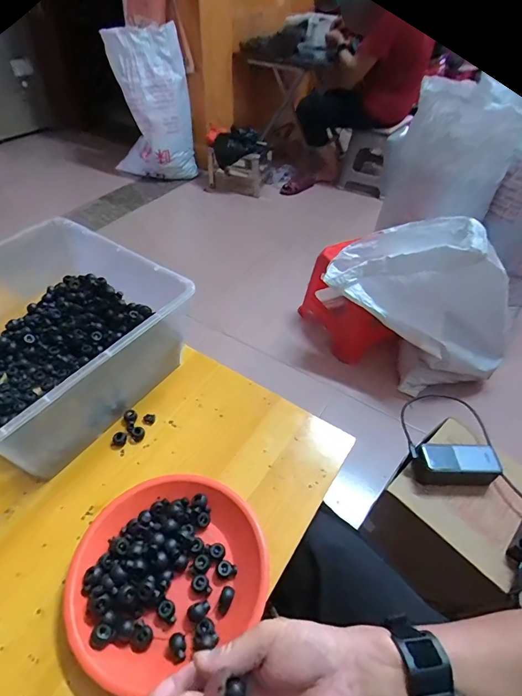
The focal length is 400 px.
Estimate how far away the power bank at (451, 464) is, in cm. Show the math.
Edges: (412, 464), (501, 466)
Physical size ~ 15.9 cm
Size in the image = sqrt((501 - 412)**2 + (466 - 464)**2) = 89 px
Distance from the camera = focal length * physical size / size in the image = 400 * 15.9 / 89 = 71.5 cm
